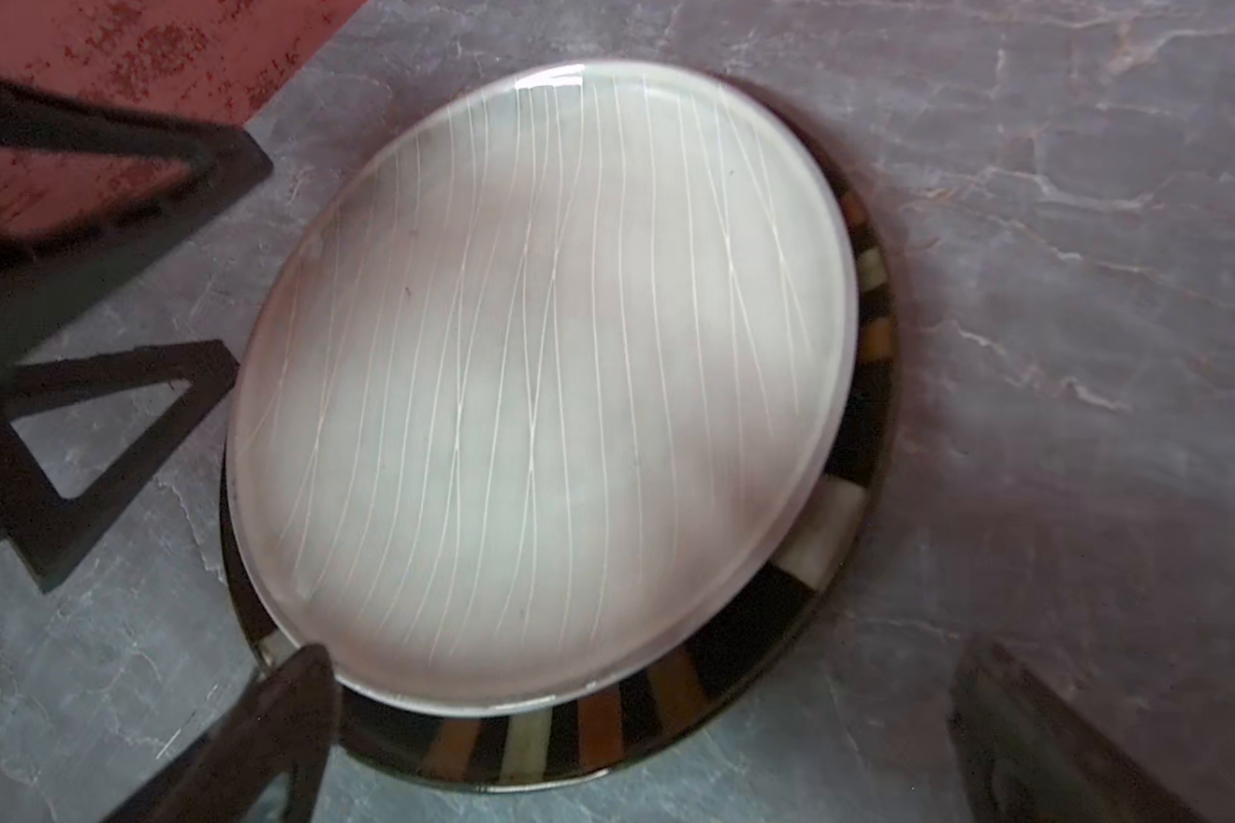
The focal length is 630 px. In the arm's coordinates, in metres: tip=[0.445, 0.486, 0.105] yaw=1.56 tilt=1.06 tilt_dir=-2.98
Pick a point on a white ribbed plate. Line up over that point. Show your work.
White ribbed plate: at (548, 360)
Spot straight below the gripper: (712, 714)
Offset right in the image ≈ -0.047 m
Offset up in the image ≈ 0.093 m
Image right, in the arm's axes = (cos(yaw), sin(yaw)) = (cos(1.56), sin(1.56)) = (0.011, 1.000)
Image up, in the arm's axes = (-sin(yaw), cos(yaw)) = (-1.000, 0.011)
Move = offset right · image right + offset up · image up = -0.047 · (0.011, 1.000) + 0.093 · (-1.000, 0.011) = (-0.094, -0.046) m
Target = tip + move = (0.445, 0.486) + (-0.094, -0.046) = (0.351, 0.440) m
Length of the move = √((-0.094)² + (-0.046)²) = 0.105 m
Already lined up (within 0.02 m)? 0.105 ≥ 0.02, so no
